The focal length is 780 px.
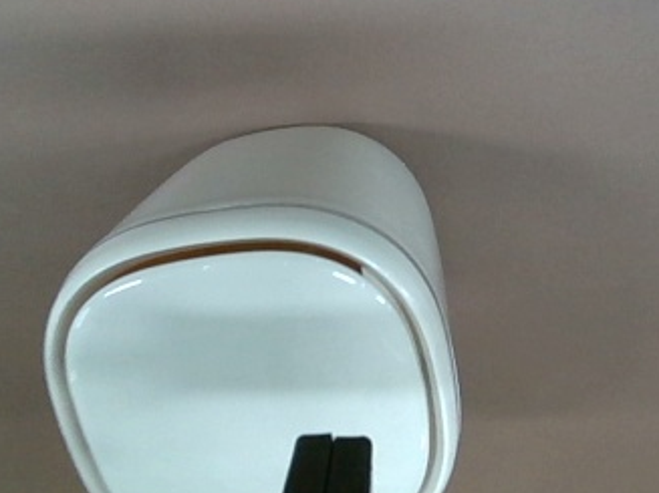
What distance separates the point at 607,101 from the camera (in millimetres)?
331

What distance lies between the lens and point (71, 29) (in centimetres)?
34.5

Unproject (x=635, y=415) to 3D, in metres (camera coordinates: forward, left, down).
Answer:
(0.396, -0.159, 0.087)

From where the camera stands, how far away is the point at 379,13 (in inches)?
12.84

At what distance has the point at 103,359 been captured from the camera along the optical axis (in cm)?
25.6

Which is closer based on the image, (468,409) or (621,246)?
(621,246)

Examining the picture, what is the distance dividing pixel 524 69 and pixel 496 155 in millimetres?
41

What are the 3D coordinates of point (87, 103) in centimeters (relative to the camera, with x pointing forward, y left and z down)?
(35.9, 10.9, -6.6)

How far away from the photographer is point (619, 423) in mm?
399

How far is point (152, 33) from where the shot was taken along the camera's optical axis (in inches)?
13.45

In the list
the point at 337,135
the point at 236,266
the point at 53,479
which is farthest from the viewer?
the point at 53,479

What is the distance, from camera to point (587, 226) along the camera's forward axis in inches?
14.01

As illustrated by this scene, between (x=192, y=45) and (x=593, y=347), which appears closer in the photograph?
(x=192, y=45)

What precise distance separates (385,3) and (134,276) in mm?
162

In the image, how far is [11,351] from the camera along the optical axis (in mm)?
420

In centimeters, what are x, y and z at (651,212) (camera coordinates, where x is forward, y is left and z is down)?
(34.9, -15.0, -1.6)

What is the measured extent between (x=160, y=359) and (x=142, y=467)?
0.045 metres

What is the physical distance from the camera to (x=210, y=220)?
24.4cm

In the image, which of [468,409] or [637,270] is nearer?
[637,270]

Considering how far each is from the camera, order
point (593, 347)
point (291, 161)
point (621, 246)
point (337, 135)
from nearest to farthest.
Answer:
point (291, 161)
point (337, 135)
point (621, 246)
point (593, 347)

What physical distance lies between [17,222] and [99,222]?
4.1 cm

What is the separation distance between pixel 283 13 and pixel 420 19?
5.9 cm

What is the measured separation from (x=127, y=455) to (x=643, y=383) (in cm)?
25.4
